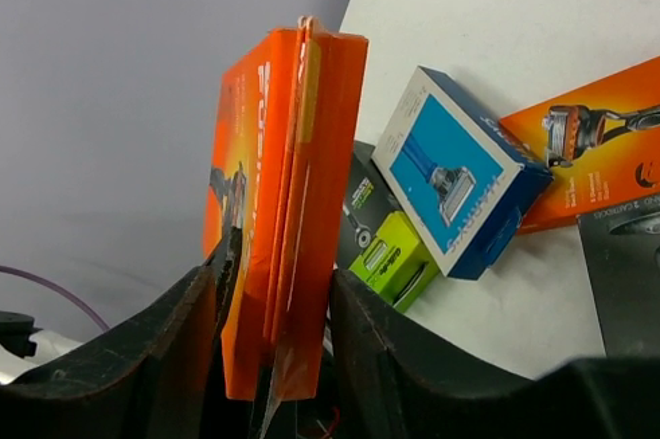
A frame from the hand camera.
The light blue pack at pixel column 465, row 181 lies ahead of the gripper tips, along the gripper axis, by 22 cm.
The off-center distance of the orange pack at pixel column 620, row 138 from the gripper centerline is 25 cm to the right.
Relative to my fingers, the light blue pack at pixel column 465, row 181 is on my right.
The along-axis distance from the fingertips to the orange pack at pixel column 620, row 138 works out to 19 cm.
